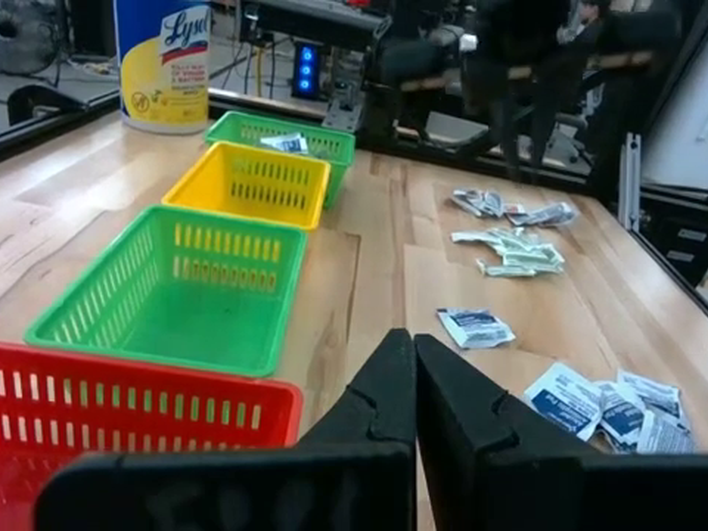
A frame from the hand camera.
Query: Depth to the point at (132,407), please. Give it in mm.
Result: From where the picture was taken, the point at (132,407) is about 231 mm away.
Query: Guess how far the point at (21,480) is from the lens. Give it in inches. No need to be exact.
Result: Looking through the camera, the point at (21,480) is about 9 in away.
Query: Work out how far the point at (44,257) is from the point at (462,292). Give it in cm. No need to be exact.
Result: The distance separating the point at (44,257) and the point at (462,292) is roughly 37 cm.
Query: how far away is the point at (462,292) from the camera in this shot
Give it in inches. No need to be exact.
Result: From where the picture was taken, the point at (462,292) is about 18 in away.
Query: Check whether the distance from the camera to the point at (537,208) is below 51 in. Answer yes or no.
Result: Yes.
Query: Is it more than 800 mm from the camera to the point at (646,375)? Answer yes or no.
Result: No.
